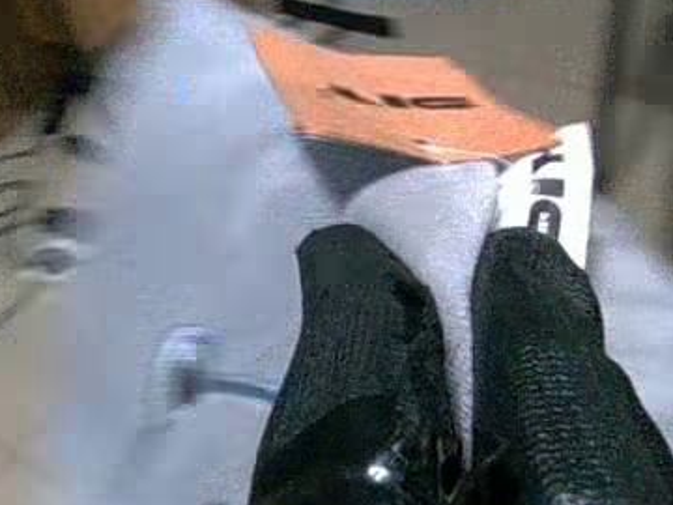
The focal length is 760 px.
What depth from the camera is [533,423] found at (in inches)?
2.42

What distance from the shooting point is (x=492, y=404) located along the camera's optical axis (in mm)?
65

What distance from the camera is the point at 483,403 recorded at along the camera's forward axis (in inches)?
2.61

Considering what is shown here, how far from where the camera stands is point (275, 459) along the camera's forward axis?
64mm

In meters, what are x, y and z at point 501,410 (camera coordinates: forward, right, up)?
(0.064, 0.014, -0.013)

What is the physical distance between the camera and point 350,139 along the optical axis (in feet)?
0.389

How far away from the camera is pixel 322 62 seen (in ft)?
0.457

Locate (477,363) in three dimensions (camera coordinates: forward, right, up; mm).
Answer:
(70, 13, -10)

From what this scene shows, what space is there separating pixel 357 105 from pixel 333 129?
0.012 m

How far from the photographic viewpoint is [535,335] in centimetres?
6.7

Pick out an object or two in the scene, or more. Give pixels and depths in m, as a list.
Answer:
- orange tag [402, 101]: 0.135 m

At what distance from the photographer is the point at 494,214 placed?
99mm

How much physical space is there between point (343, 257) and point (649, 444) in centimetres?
3.3
